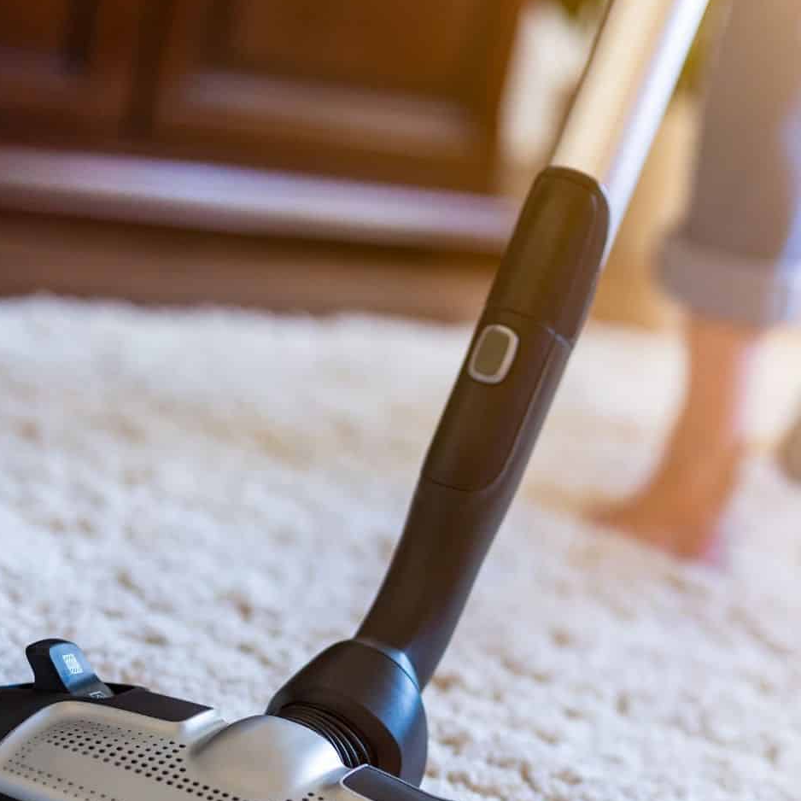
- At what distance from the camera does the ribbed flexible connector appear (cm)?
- Roughly 86.6 cm
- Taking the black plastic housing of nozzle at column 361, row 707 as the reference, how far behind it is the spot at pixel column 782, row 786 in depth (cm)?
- Roughly 15.9 cm
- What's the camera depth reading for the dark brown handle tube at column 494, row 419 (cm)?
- Roughly 92.4 cm
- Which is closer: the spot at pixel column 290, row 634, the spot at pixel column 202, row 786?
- The spot at pixel column 202, row 786
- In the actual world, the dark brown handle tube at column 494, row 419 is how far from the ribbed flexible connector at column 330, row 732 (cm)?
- Roughly 15.1 cm
